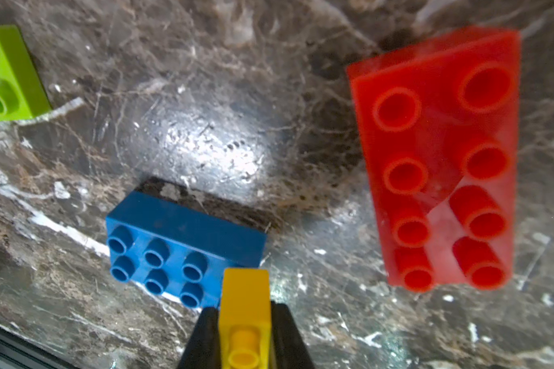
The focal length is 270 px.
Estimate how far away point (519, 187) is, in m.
0.08
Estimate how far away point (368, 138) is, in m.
0.07
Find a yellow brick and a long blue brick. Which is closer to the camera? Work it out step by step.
Yellow brick: pixel (244, 311), depth: about 8.5 cm
Long blue brick: pixel (169, 243), depth: about 10.7 cm
Comparison: 8.5 < 10.7
Closer to the camera: yellow brick
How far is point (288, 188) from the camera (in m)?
0.10
